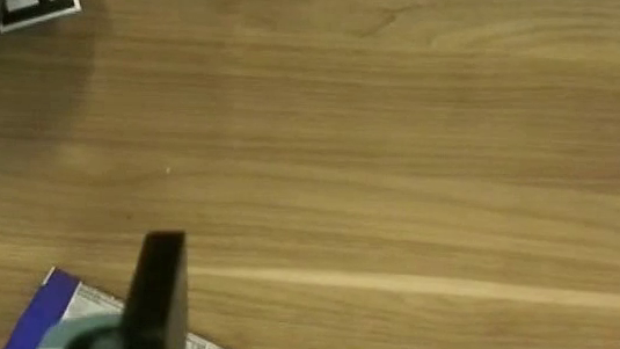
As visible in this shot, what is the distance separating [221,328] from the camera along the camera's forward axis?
24.46 inches

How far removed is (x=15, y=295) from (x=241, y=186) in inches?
7.16

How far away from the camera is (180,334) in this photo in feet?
0.47

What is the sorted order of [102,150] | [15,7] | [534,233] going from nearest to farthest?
1. [15,7]
2. [102,150]
3. [534,233]

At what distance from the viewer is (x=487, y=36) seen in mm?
588

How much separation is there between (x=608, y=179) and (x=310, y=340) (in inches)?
9.59

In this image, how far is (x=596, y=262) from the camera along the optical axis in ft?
2.09

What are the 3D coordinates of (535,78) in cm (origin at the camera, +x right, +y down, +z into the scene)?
(15.5, -6.7, 59.8)

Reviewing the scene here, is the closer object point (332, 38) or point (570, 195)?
point (332, 38)

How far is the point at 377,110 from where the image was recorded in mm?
594

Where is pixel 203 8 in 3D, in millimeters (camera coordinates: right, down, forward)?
(-72, -112, 566)

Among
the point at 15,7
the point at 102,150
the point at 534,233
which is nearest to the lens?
the point at 15,7

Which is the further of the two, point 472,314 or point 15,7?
point 472,314

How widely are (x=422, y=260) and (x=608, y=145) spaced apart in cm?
15.4

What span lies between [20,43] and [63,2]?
0.160 feet

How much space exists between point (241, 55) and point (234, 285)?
0.546ft

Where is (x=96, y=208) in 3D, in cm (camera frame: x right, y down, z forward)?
(-15.1, 2.4, 59.3)

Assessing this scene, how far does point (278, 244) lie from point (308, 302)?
49 mm

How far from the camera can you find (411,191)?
610 mm

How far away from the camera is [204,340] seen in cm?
61.9

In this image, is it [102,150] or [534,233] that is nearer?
[102,150]

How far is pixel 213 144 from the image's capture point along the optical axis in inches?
23.19

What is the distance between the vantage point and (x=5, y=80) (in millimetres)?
566
